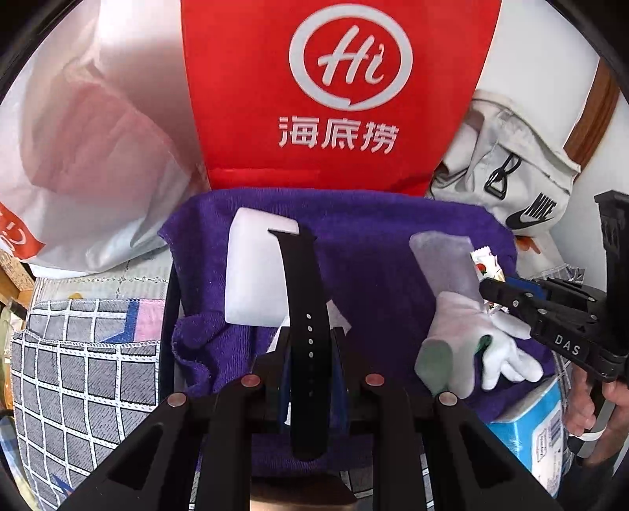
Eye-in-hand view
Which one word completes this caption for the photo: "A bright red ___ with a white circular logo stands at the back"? Bag
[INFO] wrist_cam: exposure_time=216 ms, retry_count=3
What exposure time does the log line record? 216 ms
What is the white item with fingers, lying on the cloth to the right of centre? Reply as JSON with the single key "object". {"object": "glove"}
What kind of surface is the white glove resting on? A purple cloth
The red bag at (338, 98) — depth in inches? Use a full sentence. The depth at the red bag at (338, 98) is 5.4 inches.
